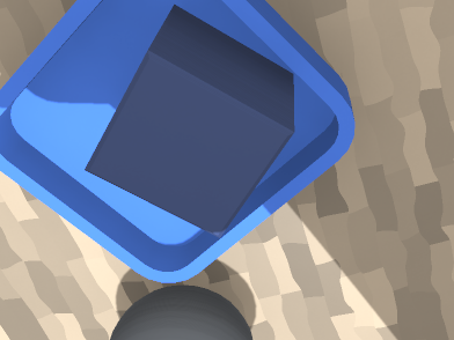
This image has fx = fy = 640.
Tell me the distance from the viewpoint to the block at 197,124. I'd say 0.172 metres.
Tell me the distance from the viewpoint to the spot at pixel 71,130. I'd say 0.229 metres.
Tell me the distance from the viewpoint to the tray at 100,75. I'd say 0.217 metres.
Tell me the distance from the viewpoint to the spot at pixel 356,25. I'd say 0.204 metres.
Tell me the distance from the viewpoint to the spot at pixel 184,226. I'd say 0.245 metres.
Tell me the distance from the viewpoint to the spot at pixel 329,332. I'd say 0.270 metres.
